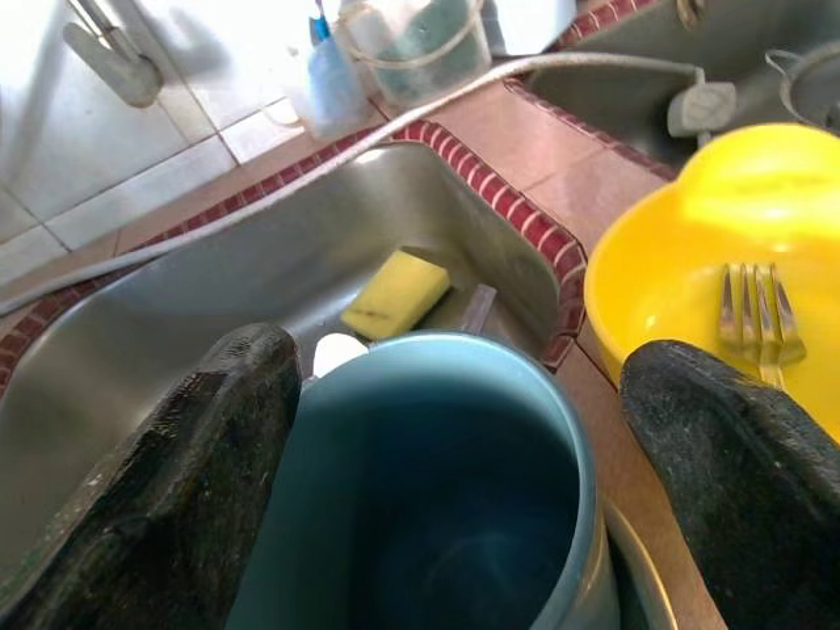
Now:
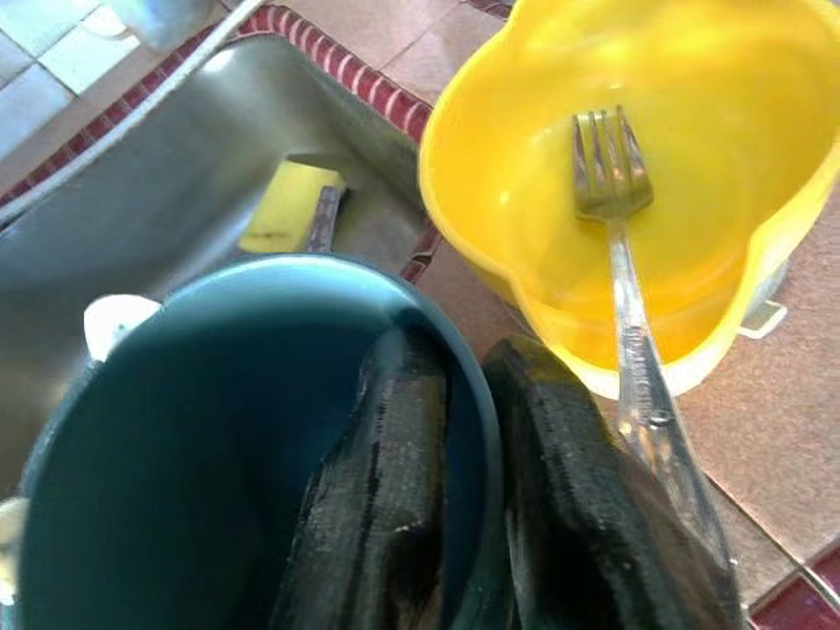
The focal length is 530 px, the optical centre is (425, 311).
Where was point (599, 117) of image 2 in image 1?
[750, 271]
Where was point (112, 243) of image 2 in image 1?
[230, 293]
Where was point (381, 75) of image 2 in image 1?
[522, 196]
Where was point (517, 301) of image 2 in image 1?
hidden
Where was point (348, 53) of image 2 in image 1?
[493, 172]
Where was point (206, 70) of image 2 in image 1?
[356, 163]
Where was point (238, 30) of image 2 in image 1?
[391, 136]
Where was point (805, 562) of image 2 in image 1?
out of view
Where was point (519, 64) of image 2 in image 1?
[681, 212]
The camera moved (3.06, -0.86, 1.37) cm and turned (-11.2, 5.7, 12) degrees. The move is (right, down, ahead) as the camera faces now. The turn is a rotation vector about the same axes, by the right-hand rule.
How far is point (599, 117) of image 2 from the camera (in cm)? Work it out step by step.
In image 1: (750, 271)
Lens distortion: small
With the camera's turn undone = (750, 271) rotated by (11.2, -5.7, -12) degrees = (669, 108)
Parallax in x = 669 - 599 = 70 px
Pixels from centre = 669 - 425 = 244 px
Depth = (focal length * move right - pixels from centre * move ahead) / parallax = (530 * 3.06 - 244 * 1.37) / 70 = (1621.8 - 334.28) / 70 = 1287.52 / 70 = 18.4 cm
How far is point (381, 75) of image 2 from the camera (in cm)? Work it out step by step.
In image 1: (522, 196)
Lens distortion: small
With the camera's turn undone = (522, 196) rotated by (11.2, -5.7, -12) degrees = (435, 70)
Parallax in x = 435 - 381 = 54 px
Pixels from centre = 435 - 425 = 10 px
Depth = (focal length * move right - pixels from centre * move ahead) / parallax = (530 * 3.06 - 10 * 1.37) / 54 = (1621.8 - 13.7) / 54 = 1608.1 / 54 = 29.8 cm
